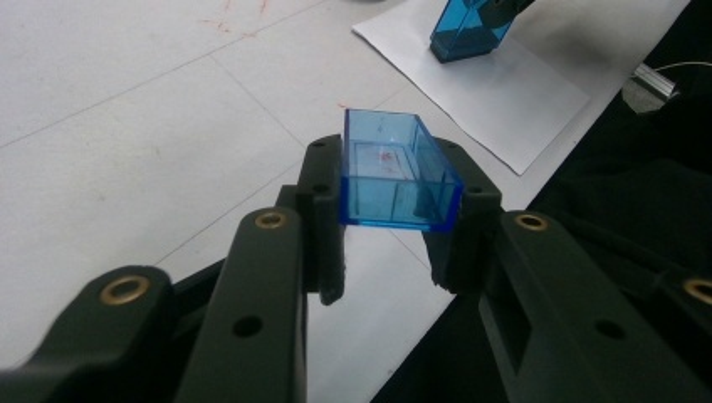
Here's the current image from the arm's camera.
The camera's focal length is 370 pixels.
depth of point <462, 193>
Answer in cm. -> Maybe 8.7 cm.
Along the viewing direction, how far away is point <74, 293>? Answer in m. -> It's roughly 0.149 m from the lens.
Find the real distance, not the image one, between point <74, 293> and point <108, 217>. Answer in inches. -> roughly 1.4 in
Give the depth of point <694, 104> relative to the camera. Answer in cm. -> That's 36.2 cm.
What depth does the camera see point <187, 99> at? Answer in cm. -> I'd say 20.3 cm.
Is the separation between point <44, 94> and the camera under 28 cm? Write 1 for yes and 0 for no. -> 1
